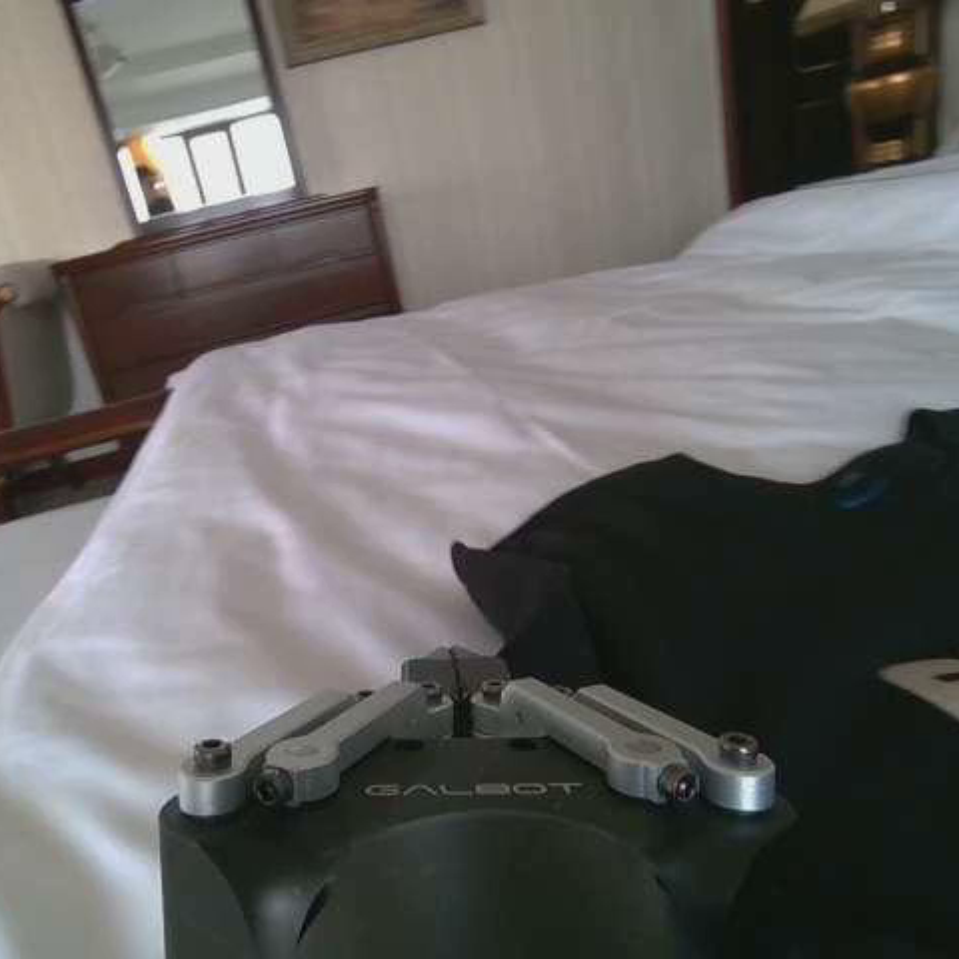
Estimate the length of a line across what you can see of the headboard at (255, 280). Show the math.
Physical size: about 112.8 cm
Edges: (80, 335), (383, 240)
Apparent size = sqrt((383 - 80)^2 + (335 - 240)^2) = 318 px
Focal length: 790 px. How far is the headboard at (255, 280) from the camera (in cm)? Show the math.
Depth = focal length * physical size / apparent size = 790 * 112.8 / 318 = 280.2 cm
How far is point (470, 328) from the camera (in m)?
1.106
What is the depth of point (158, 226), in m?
3.109
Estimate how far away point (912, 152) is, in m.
2.191
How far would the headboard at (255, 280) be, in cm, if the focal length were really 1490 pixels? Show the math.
Depth = focal length * physical size / apparent size = 1490 * 112.8 / 318 = 528.5 cm
